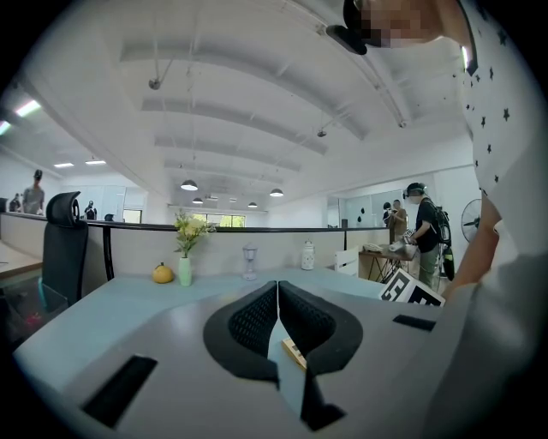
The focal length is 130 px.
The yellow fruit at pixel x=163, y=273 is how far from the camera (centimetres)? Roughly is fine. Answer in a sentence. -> The distance from the camera to the yellow fruit at pixel x=163, y=273 is 45 centimetres.
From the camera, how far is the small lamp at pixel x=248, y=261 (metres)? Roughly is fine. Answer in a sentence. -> The small lamp at pixel x=248, y=261 is at a depth of 0.64 metres.
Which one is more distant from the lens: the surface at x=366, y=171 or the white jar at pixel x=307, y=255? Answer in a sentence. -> Of the surface at x=366, y=171 and the white jar at pixel x=307, y=255, the camera is farther from the surface at x=366, y=171.
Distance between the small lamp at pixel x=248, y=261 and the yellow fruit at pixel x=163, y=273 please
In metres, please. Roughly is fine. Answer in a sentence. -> In the real scene, the small lamp at pixel x=248, y=261 and the yellow fruit at pixel x=163, y=273 are separated by 0.41 metres, point to point.
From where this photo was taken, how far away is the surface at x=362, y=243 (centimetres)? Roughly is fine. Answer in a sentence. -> The distance between the lens and the surface at x=362, y=243 is 142 centimetres.
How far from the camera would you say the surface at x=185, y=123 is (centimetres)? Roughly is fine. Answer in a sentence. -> In camera coordinates, the surface at x=185, y=123 has a depth of 253 centimetres.
